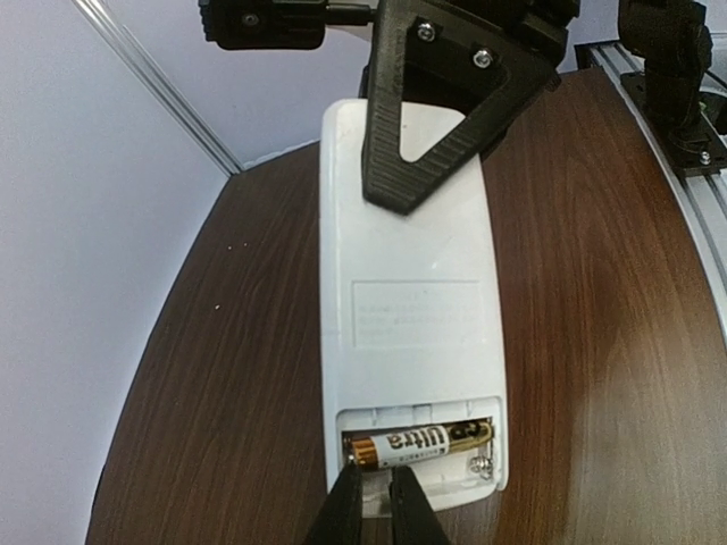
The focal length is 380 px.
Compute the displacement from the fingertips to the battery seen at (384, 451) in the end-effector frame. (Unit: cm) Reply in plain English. In the end effector's own frame, reaching the battery seen at (384, 451) takes a move of 0.2 centimeters right, 0.9 centimeters up and 0.4 centimeters forward.
